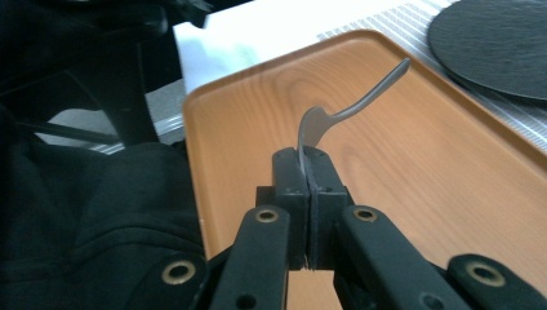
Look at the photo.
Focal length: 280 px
A string stretched from the tray at (419,168) to pixel (465,181) would measure 3.3 cm.
The depth of pixel (249,110) exceeds that of pixel (529,260) by 14.5 cm.
The z-distance from the camera to the tray at (419,168) is 23.3 cm.
In camera coordinates, pixel (259,110) has a depth of 31.9 cm.
